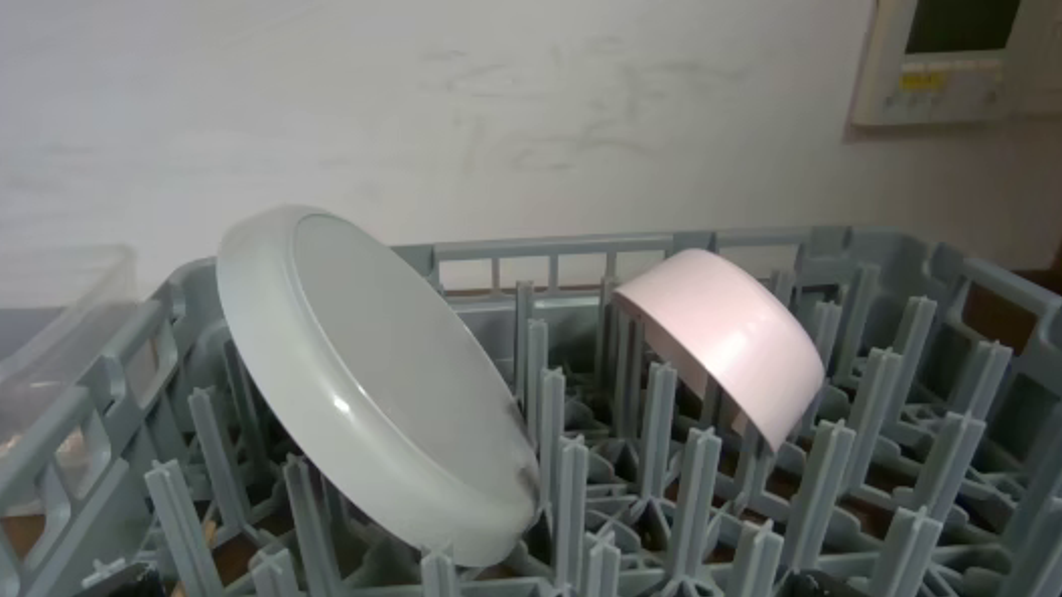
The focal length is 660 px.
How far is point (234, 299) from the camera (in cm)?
22.3
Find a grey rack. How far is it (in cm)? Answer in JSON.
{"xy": [879, 491], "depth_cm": 34.3}
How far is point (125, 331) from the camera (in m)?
0.341
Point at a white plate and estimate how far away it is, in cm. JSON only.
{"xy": [387, 394], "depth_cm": 23.6}
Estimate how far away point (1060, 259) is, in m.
0.649
